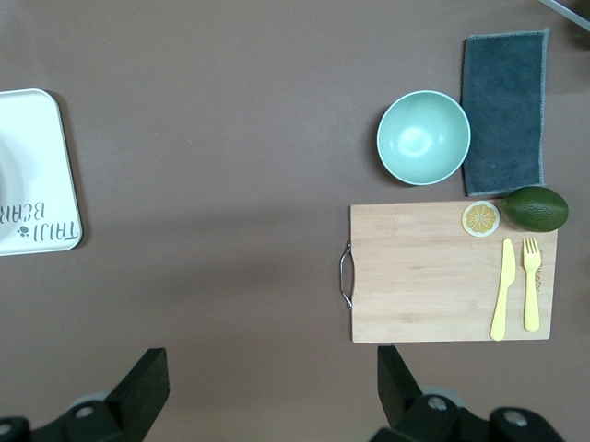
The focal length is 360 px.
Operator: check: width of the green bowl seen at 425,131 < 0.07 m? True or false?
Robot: false
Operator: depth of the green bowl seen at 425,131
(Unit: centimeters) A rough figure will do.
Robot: Roughly 55 cm from the viewpoint.
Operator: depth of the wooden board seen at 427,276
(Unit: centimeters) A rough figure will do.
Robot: The camera is 58 cm from the wooden board seen at 427,276.
